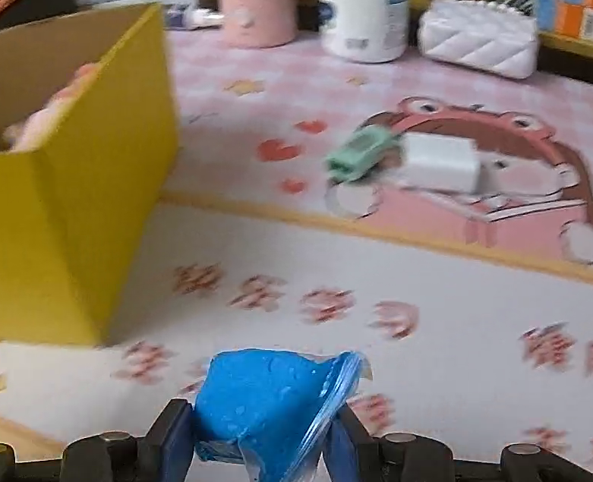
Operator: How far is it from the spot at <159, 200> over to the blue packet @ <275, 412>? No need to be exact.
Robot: Just about 11 in.
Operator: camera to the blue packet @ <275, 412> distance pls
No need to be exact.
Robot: Estimated at 5 in.
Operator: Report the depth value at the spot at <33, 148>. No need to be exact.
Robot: The camera is 8 in from the spot at <33, 148>.
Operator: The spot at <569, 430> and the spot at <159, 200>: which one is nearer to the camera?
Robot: The spot at <569, 430> is closer to the camera.
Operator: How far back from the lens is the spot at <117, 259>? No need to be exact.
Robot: Somewhere near 12 in.
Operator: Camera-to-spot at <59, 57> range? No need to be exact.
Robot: The camera is 15 in from the spot at <59, 57>.
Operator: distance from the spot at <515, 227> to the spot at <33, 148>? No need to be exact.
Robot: Approximately 12 in.
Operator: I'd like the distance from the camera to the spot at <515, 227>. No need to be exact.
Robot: Approximately 14 in.
